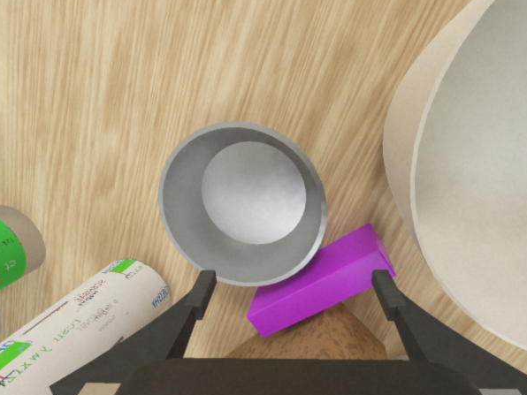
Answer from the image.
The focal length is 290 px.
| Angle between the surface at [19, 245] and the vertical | 1° |
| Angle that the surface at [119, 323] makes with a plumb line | 0° |
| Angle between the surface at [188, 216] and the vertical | 23° |
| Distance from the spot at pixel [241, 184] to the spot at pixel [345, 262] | 7.4 cm |
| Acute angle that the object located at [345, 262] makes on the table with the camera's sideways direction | 37° |
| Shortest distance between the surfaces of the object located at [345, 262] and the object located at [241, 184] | 0.7 cm |
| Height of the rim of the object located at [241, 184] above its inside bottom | 2.8 cm |
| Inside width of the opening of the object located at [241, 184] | 8.3 cm |
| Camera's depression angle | 69° |
